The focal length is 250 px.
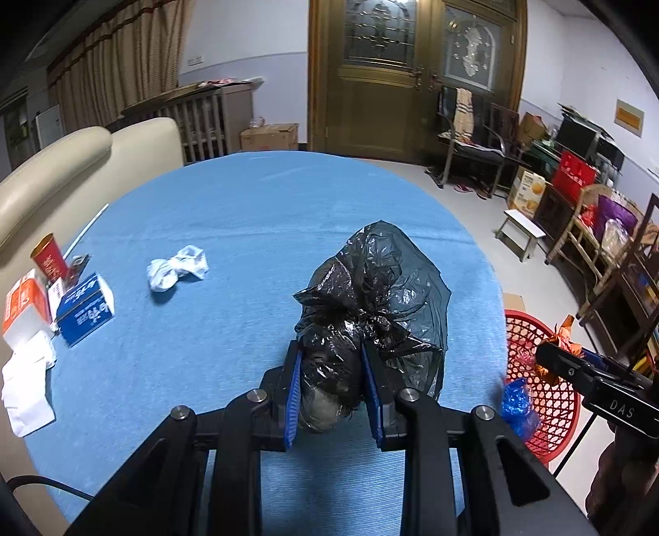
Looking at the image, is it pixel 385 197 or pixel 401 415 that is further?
pixel 385 197

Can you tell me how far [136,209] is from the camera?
0.439 metres

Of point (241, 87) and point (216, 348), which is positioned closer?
point (216, 348)

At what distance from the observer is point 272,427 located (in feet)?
0.216

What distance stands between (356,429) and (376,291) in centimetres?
12.5

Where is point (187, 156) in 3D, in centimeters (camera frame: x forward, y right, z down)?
(178.0, -123.7, -112.0)

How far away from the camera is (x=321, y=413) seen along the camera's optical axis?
0.330ft

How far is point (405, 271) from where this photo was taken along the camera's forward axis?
12.4 centimetres

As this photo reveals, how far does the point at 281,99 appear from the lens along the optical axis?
6.464 ft

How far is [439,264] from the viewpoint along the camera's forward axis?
0.313m

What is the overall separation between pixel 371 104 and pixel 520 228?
1.777 metres

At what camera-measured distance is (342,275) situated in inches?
4.87

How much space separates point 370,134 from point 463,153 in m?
1.002

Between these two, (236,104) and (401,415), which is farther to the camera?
(236,104)

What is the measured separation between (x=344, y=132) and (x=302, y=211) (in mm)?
2343

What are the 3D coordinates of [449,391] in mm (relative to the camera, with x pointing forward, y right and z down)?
(195, 110, 97)

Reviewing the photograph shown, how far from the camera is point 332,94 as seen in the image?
1957mm
